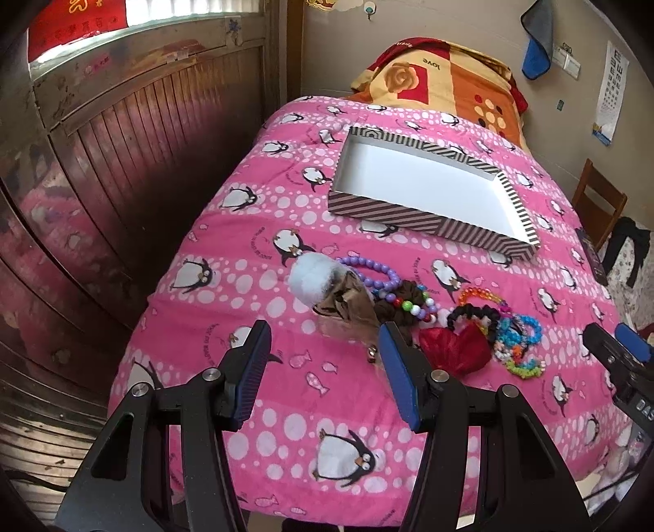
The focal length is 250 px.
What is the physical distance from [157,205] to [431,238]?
0.43 metres

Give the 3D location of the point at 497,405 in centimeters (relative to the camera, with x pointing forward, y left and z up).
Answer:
(5.9, -5.7, -4.5)

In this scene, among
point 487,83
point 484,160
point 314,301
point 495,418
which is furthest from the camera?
point 487,83

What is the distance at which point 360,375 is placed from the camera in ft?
0.68

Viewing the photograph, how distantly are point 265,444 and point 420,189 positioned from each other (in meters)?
0.40

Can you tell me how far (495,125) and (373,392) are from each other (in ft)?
2.53

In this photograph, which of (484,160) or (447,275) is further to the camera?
(484,160)

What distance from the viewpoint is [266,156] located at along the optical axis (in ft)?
1.26

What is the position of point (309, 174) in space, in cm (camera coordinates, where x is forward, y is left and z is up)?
(37.1, 2.2, 14.5)

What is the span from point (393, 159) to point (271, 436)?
1.486 ft

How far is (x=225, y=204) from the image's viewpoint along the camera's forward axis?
1.053 ft

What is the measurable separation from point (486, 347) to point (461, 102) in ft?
2.21

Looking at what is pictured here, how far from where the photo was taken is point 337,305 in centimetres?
18.5

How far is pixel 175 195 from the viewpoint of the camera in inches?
15.65

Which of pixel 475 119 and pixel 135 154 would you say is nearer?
pixel 135 154

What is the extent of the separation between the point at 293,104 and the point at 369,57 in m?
0.40

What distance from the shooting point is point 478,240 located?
297 mm

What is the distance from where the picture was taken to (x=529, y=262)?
0.30m

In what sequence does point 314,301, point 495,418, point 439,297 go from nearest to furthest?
1. point 495,418
2. point 314,301
3. point 439,297

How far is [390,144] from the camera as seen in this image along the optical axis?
434 mm

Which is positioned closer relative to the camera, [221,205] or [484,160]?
[221,205]

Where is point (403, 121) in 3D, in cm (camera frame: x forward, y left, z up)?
(51.0, -19.1, 35.0)

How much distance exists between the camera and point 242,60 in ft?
1.44
